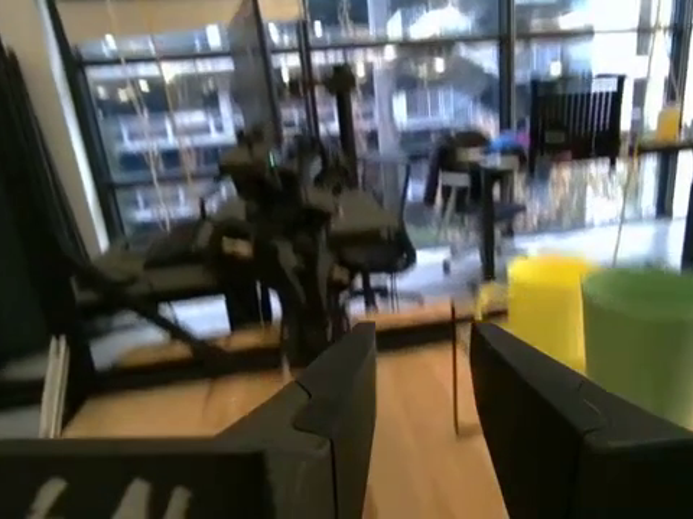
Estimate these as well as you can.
Operator: How far apart are the point at (620, 351) and the yellow mug at pixel (549, 309) in real space, point to point? I need it in m.
Robot: 0.12 m
Operator: Pick the farther one: the point at (620, 351) or the yellow mug at pixel (549, 309).
Robot: the yellow mug at pixel (549, 309)
Operator: Distance of the point at (410, 87) relative to the point at (159, 35)? I need it in m.
Robot: 1.75 m
Operator: How far would I have to move to get from the point at (498, 248) to the point at (221, 371) in a straight line? I need it in m.
Robot: 3.29 m
Operator: Kindly provide the distance between the point at (123, 215) and the point at (406, 113). I need it in m.
Robot: 2.23 m
Operator: Tell me how far into the scene the point at (498, 248) sits, measured from the camera. I need it in m.
Robot: 3.72 m
